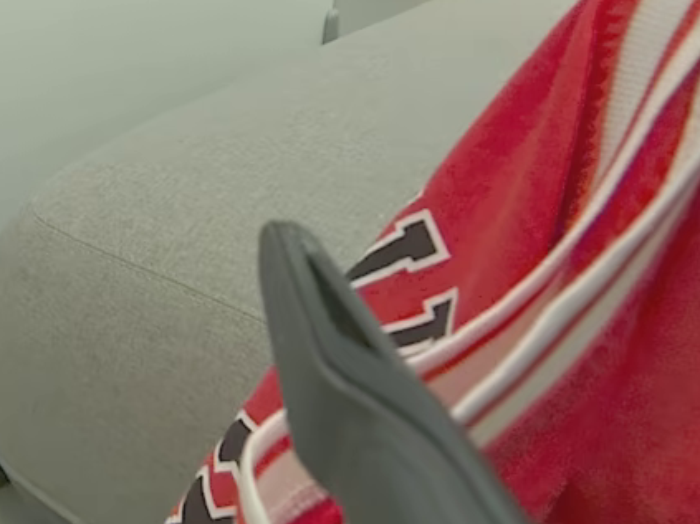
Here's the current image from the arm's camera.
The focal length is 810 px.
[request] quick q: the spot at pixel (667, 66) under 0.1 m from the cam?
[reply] no
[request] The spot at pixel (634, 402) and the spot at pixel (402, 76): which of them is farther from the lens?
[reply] spot at pixel (402, 76)
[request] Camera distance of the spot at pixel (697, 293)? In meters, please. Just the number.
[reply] 0.15
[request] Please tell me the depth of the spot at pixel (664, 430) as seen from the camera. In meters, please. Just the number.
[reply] 0.16
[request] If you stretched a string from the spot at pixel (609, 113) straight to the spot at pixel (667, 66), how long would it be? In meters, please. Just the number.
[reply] 0.01
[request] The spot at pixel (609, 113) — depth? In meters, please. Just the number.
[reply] 0.14
